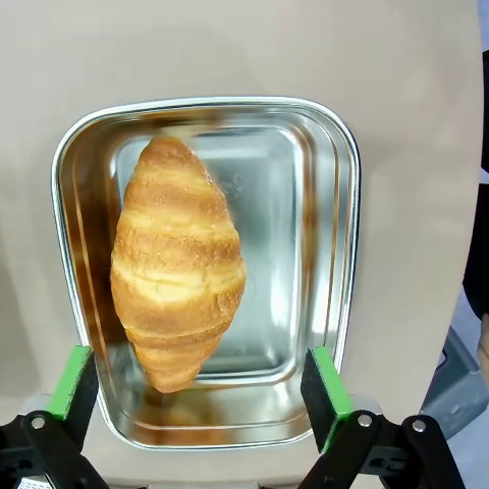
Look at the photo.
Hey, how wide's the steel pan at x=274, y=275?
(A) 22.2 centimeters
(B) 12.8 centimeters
B
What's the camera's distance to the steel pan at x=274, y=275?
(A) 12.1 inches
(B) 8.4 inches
B
